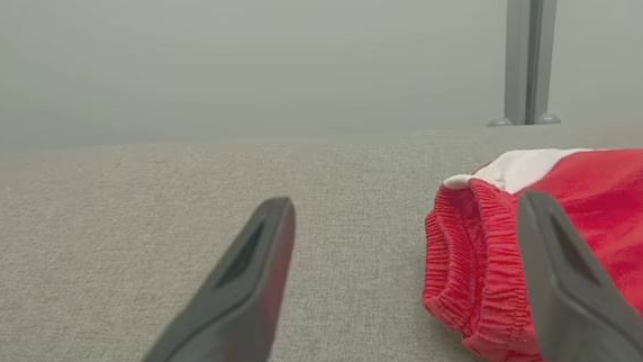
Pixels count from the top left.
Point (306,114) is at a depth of 30.4 in.
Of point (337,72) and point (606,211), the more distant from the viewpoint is point (337,72).
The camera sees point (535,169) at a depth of 11.3 in.
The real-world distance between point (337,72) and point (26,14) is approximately 15.9 in.
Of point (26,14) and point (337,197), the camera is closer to point (337,197).
